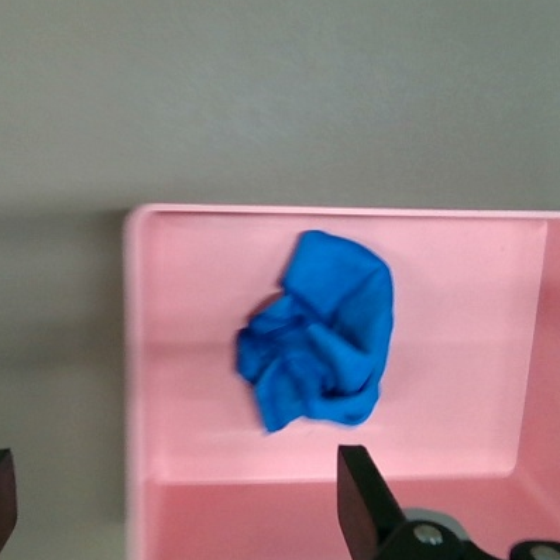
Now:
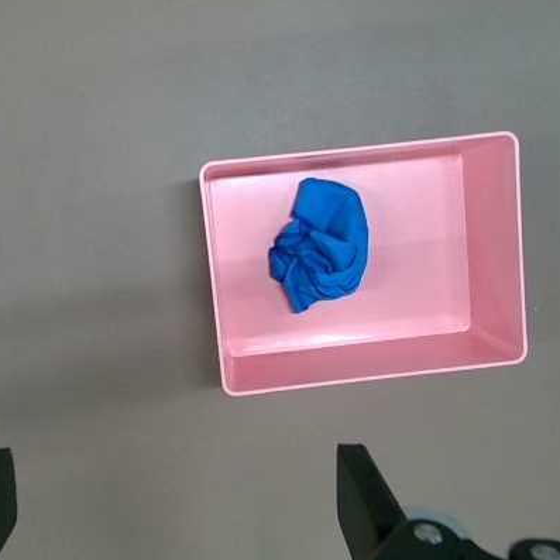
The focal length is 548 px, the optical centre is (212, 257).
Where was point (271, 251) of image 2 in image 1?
[240, 336]
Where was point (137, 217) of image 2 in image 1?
[31, 259]
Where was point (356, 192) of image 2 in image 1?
[385, 264]
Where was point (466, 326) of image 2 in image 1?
[508, 467]
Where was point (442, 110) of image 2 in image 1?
[531, 150]
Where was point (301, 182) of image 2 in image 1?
[301, 235]
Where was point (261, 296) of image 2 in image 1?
[215, 399]
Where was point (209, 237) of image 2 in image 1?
[139, 325]
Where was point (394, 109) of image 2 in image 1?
[460, 138]
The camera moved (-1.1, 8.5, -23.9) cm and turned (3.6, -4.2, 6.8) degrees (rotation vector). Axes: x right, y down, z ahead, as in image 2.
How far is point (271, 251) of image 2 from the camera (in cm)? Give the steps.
Same point in image 1: (240, 336)
Lens distortion: small
With the camera's turn undone = (240, 336) rotated by (-3.6, 4.2, -6.8) degrees = (292, 366)
Shift in y = 366 - 251 = 115 px
Pixels from centre = 366 - 257 = 109 px
Depth = (focal length · move down - pixels from centre · move ahead) / shift = (548 · 8.5 - 109 · (-23.9)) / 115 = (4658 - (-2605.1)) / 115 = 7263.1 / 115 = 63.2 cm
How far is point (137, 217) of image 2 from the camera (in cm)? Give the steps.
Same point in image 1: (31, 259)
Lens distortion: small
With the camera's turn undone = (31, 259) rotated by (-3.6, 4.2, -6.8) degrees = (77, 312)
Shift in y = 312 - 217 = 95 px
Pixels from centre = 312 - 257 = 55 px
Depth = (focal length · move down - pixels from centre · move ahead) / shift = (548 · 8.5 - 55 · (-23.9)) / 95 = (4658 - (-1314.5)) / 95 = 5972.5 / 95 = 62.9 cm
